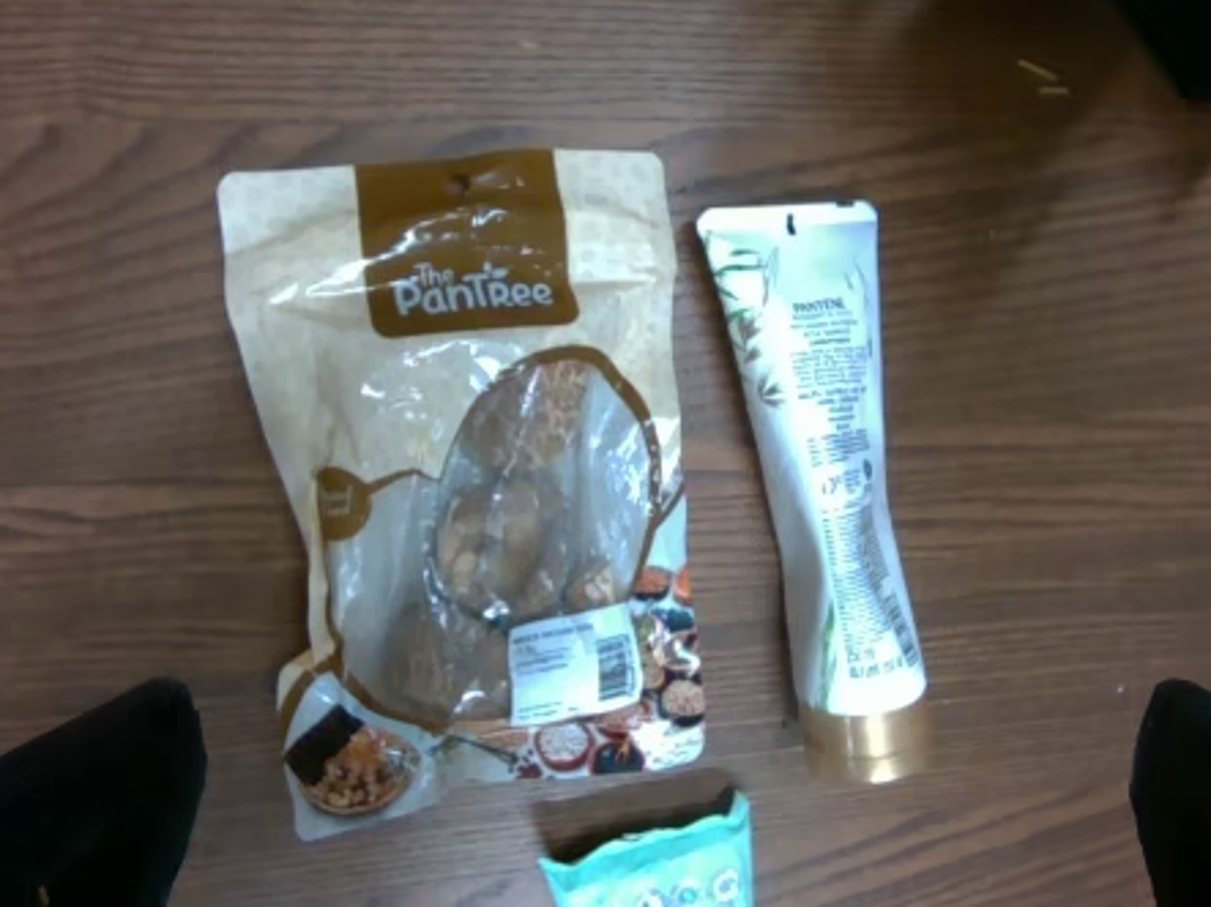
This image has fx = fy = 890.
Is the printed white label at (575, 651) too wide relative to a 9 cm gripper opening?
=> No
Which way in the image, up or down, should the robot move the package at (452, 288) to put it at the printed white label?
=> Down
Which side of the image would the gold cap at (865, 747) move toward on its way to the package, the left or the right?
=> Left
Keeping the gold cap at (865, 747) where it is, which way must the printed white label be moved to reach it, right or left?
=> Right
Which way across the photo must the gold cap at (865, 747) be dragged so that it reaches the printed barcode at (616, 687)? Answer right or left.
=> Left
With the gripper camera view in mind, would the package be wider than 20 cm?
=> No
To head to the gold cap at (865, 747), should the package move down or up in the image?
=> Down
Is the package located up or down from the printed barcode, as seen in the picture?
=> Up
